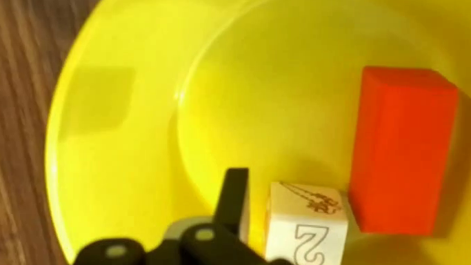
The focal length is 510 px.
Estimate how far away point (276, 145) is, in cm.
21.5
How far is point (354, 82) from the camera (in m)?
0.207
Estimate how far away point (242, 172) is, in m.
0.152
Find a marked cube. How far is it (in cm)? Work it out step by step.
Pixel: (306, 208)
Opposite edges: (267, 229), (345, 238)
Span in pixels = sqrt((345 - 267)**2 + (238 - 229)**2) = 79 px
True span ~ 3.0 cm
Depth = focal length * true span / span in pixels = 510 * 3.0 / 79 = 19.4 cm
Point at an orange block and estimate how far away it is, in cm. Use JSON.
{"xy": [407, 96], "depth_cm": 17.6}
